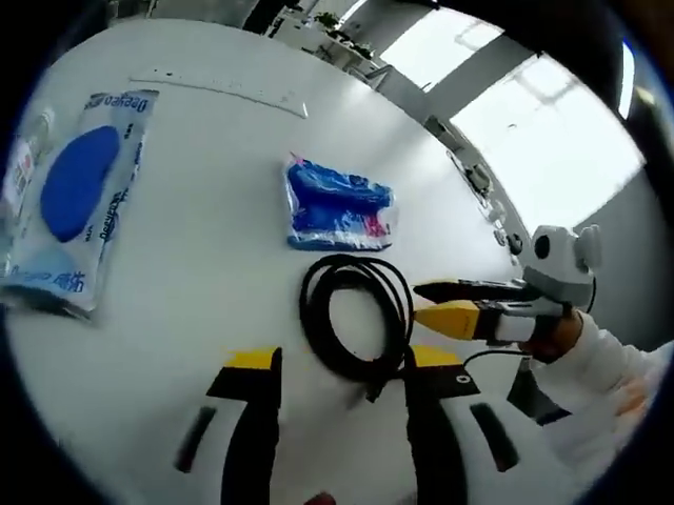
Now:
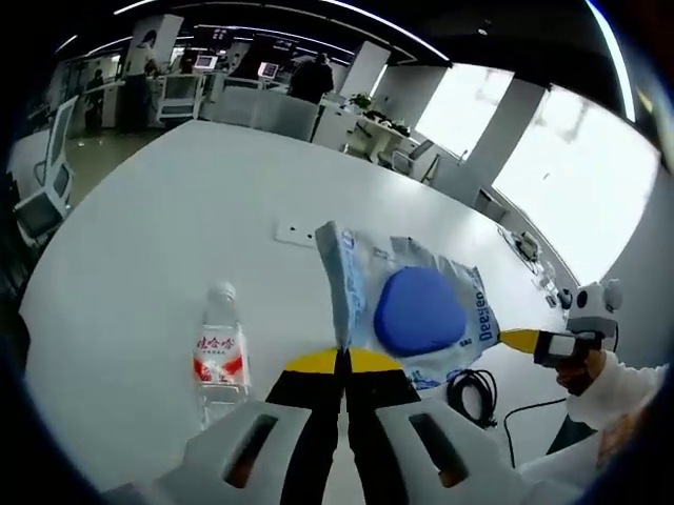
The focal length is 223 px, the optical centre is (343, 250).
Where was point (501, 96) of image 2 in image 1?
[483, 45]
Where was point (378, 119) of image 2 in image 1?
[340, 38]
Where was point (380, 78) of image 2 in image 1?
[357, 6]
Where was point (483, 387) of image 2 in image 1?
[387, 297]
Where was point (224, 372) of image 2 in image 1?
out of view
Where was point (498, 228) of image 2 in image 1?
[448, 152]
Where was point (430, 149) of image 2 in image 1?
[388, 73]
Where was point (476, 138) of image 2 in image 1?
[444, 74]
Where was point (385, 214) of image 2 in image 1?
[290, 75]
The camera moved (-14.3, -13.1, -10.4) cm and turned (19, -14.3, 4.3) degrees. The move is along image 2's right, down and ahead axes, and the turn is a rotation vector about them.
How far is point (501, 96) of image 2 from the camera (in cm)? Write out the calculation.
Match in image 1: (483, 45)
Lens distortion: too large to triangulate
Depth ~ 195.7 cm
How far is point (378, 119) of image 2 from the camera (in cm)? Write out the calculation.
Match in image 1: (340, 38)
Lens distortion: too large to triangulate
Depth ~ 291.9 cm
